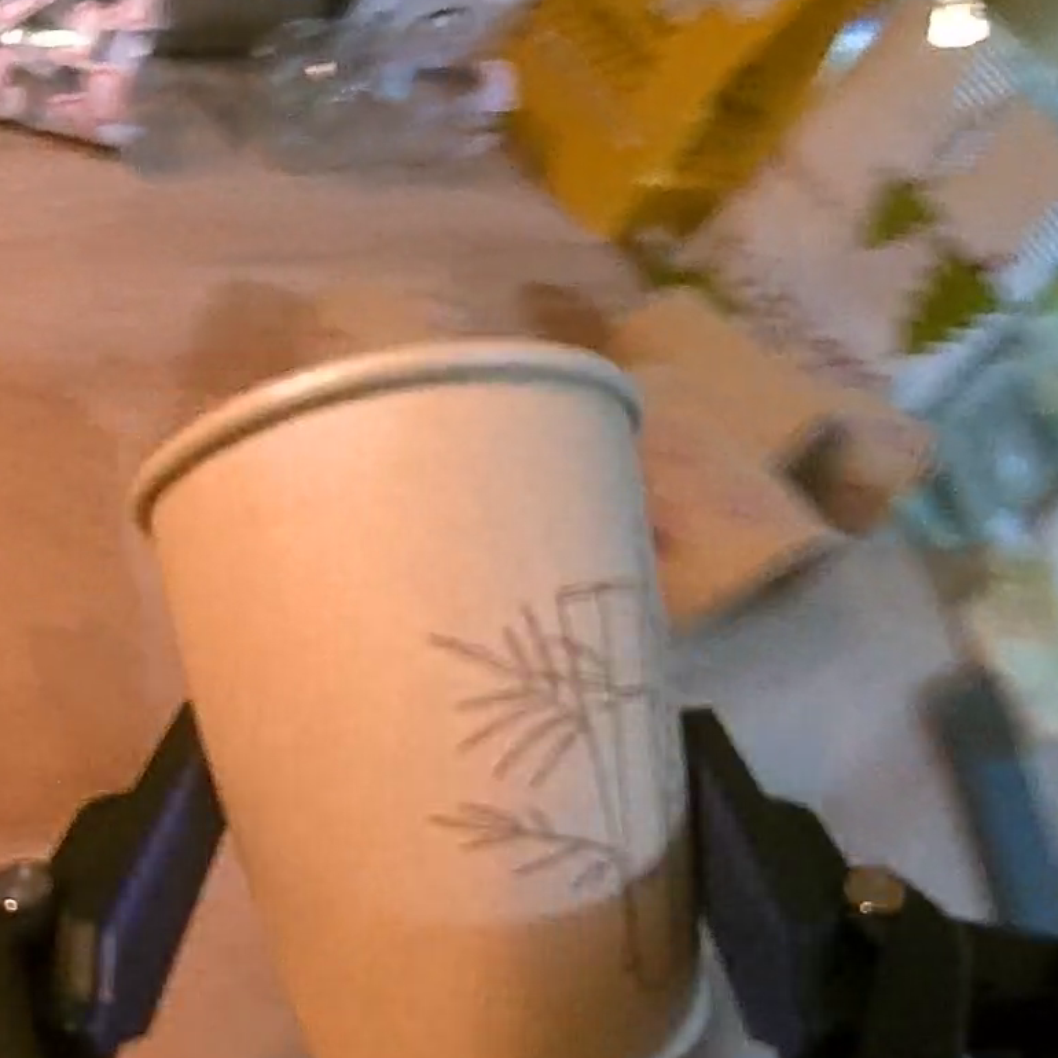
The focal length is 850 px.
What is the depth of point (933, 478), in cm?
42.7
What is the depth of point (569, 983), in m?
0.078
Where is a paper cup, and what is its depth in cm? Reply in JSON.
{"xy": [406, 551], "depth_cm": 8.2}
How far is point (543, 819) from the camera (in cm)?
8.1
